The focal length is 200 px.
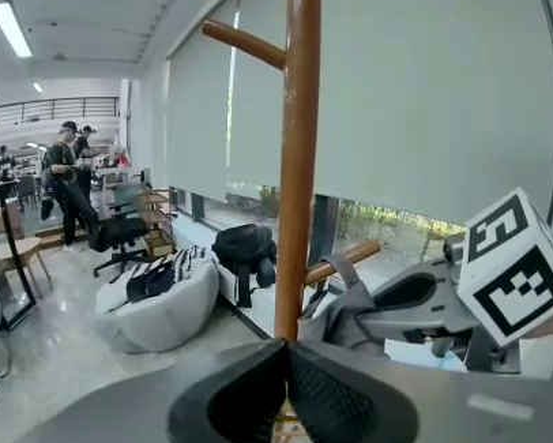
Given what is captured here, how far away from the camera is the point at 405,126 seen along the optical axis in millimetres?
640

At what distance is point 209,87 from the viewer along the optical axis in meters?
1.586

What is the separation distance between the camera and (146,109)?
100.32 inches

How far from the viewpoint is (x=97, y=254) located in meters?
2.071

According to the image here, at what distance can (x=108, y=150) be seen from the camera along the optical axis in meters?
5.605

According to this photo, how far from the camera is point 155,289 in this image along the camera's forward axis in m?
0.916

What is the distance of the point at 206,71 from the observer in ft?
5.252

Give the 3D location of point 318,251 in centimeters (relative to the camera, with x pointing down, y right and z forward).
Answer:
(16.1, 22.4, 108.4)

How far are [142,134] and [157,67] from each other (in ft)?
3.347

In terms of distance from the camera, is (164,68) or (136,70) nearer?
(164,68)

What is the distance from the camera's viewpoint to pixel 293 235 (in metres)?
0.195

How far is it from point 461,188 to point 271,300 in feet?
3.166

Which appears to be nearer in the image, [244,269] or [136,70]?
[244,269]

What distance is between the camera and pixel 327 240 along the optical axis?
3.536ft

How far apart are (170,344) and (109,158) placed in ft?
23.268

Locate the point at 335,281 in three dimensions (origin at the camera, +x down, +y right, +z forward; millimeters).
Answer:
(333, 332, 1090)

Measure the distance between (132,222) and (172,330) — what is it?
55.27 inches

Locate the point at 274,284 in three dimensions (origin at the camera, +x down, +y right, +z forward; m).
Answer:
(0.365, -0.012, 1.157)

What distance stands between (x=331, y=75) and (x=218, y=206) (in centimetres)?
170.0

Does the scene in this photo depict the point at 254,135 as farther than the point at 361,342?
Yes

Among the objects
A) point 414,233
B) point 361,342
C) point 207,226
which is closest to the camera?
point 361,342

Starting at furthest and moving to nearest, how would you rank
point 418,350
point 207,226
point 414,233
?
point 207,226
point 414,233
point 418,350

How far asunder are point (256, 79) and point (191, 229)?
152.3cm
